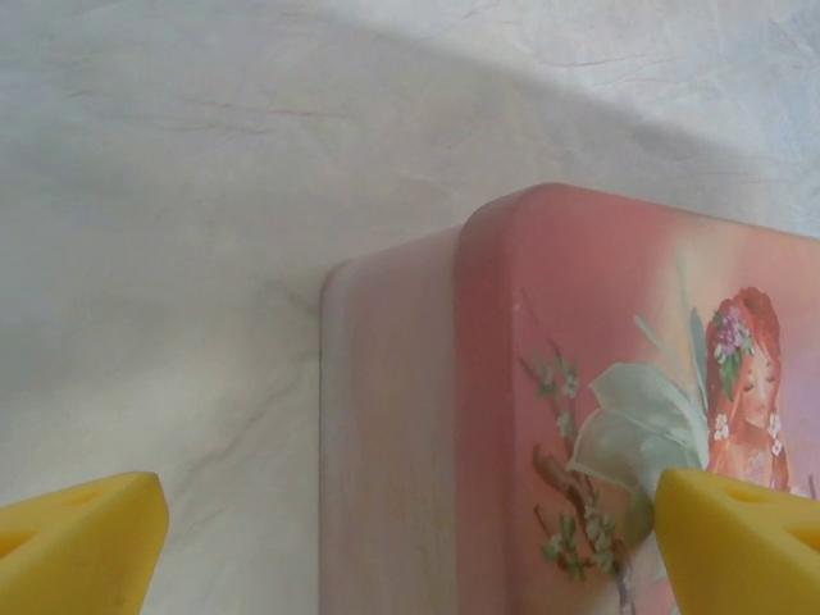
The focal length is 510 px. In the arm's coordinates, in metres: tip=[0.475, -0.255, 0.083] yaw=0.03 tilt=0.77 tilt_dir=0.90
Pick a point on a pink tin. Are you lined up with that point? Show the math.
Pink tin: pixel (565, 346)
Where the gripper would land if lowered straight down: (293, 450)
Error right in the image ~ 0.018 m
Error up in the image ~ 0.027 m
Image right, in the arm's axes = (cos(yaw), sin(yaw)) = (cos(0.03), sin(0.03)) = (1.000, 0.030)
Image up, in the arm's axes = (-sin(yaw), cos(yaw)) = (-0.030, 1.000)
Move = error right * image right + error up * image up = 0.018 * (1.000, 0.030) + 0.027 * (-0.030, 1.000) = (0.017, 0.028) m
Goal = tip + move = (0.475, -0.255) + (0.017, 0.028) = (0.492, -0.227) m
Distance to move = sqrt(0.017**2 + 0.028**2) = 0.033 m
Lined up (within 0.02 m)? 0.033 >= 0.02, so no
